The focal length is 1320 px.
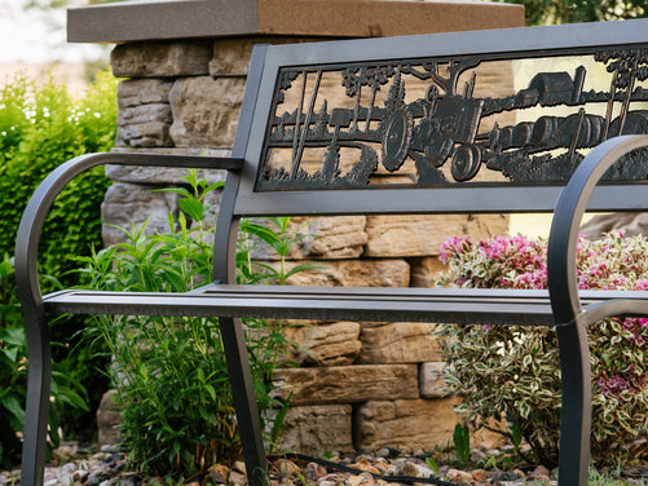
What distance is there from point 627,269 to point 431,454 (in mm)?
889

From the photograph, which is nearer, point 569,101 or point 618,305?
point 618,305

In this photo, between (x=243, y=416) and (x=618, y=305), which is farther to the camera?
(x=243, y=416)

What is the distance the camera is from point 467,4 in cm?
455

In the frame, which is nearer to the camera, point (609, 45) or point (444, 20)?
point (609, 45)

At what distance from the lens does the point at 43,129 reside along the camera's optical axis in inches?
208

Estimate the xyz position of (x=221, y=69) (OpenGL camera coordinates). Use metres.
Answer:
(-0.33, 0.57, -4.37)

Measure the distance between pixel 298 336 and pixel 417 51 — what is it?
1173 millimetres

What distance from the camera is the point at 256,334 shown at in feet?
13.1

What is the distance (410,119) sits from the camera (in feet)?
11.2

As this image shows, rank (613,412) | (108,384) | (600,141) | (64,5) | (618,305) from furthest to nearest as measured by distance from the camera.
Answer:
(64,5) → (108,384) → (613,412) → (600,141) → (618,305)

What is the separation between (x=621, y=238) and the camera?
4.39 metres

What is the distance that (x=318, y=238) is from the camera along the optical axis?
13.9ft

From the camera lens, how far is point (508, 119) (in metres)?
4.44

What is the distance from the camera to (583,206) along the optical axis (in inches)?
91.3

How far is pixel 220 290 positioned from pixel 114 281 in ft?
2.41

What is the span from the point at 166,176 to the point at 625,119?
186cm

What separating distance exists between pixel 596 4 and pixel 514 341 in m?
3.91

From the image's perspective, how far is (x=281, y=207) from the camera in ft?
11.6

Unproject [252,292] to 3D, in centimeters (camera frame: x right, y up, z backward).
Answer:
(-17, -12, -330)

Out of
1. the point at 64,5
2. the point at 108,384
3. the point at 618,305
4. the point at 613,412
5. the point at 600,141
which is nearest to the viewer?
the point at 618,305

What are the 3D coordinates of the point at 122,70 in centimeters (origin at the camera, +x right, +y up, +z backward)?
(-69, 60, -466)

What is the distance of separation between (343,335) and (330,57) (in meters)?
1.04
